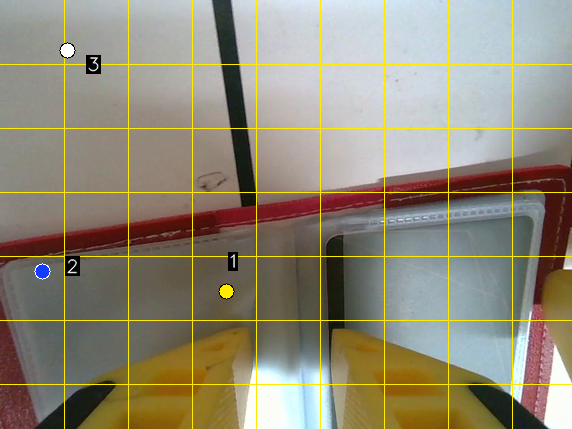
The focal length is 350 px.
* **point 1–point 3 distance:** 6.1 centimetres.
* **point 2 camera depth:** 7.7 centimetres.
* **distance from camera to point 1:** 8.7 centimetres.
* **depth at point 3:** 6.8 centimetres.
